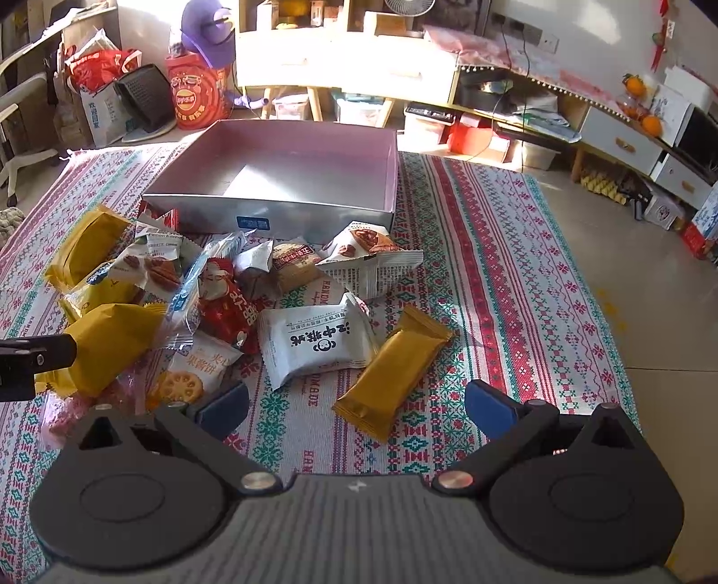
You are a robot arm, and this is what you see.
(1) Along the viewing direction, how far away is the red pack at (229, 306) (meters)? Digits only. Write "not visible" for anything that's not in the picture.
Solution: 0.213
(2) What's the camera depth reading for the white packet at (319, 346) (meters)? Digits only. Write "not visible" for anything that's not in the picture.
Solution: 0.220
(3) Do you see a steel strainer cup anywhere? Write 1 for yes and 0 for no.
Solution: 0
